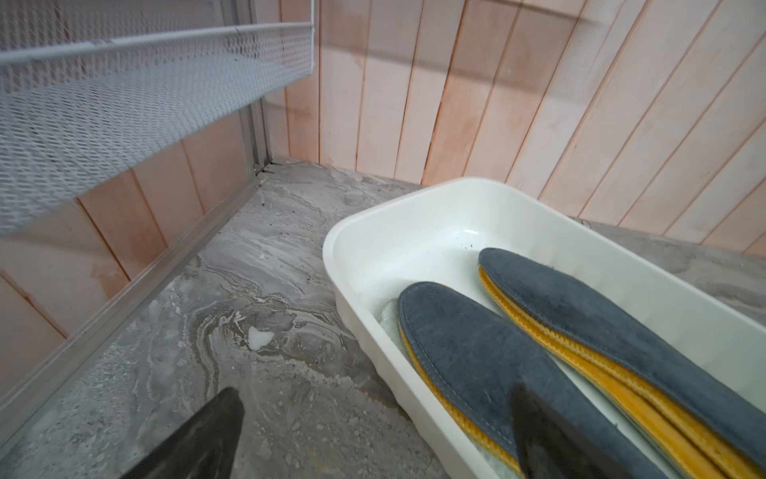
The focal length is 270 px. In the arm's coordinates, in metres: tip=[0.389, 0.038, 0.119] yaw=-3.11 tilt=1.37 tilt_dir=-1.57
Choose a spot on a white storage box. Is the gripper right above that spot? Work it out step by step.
White storage box: pixel (419, 238)
Spot straight below the gripper: (355, 477)
Offset right in the image ≈ 0.054 m
Offset up in the image ≈ 0.180 m
Image right, in the arm's axes = (cos(yaw), sin(yaw)) = (cos(-3.11), sin(-3.11)) = (-1.000, -0.032)
Image up, in the arm's axes = (-sin(yaw), cos(yaw)) = (0.032, -1.000)
Move = offset right × image right + offset up × image up = 0.054 × (-1.000, -0.032) + 0.180 × (0.032, -1.000) = (-0.048, -0.182) m
Goal = tip + move = (0.389, 0.038) + (-0.048, -0.182) = (0.341, -0.144) m
Length of the move = √((-0.048)² + (-0.182)²) = 0.188 m
Lined up (within 0.02 m)? 0.188 ≥ 0.02, so no
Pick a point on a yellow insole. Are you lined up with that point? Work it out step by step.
Yellow insole: pixel (612, 380)
Spot straight below the gripper: (355, 477)
Offset right in the image ≈ 0.189 m
Offset up in the image ≈ 0.053 m
Image right, in the arm's axes = (cos(yaw), sin(yaw)) = (cos(-3.11), sin(-3.11)) = (-1.000, -0.032)
Image up, in the arm's axes = (-sin(yaw), cos(yaw)) = (0.032, -1.000)
Move = offset right × image right + offset up × image up = 0.189 × (-1.000, -0.032) + 0.053 × (0.032, -1.000) = (-0.187, -0.059) m
Goal = tip + move = (0.389, 0.038) + (-0.187, -0.059) = (0.202, -0.021) m
Length of the move = √((-0.187)² + (-0.059)²) = 0.196 m
Lined up (within 0.02 m)? 0.196 ≥ 0.02, so no
